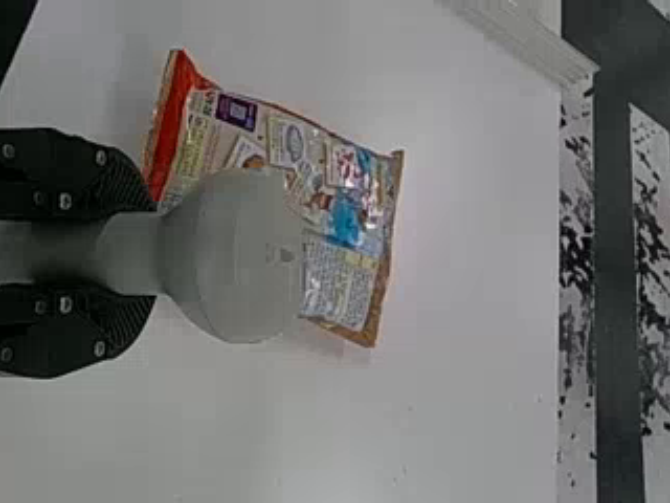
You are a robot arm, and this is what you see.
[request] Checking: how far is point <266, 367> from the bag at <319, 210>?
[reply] 5.1 inches
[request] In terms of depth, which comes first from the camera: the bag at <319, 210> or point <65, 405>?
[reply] Point <65, 405>
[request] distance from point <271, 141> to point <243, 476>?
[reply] 9.7 inches
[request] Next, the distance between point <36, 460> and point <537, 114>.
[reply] 25.8 inches
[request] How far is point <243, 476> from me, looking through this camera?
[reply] 12.9 inches
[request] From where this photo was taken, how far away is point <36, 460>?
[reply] 10.2 inches
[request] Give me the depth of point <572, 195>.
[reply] 80.1 inches
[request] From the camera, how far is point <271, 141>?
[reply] 13.0 inches
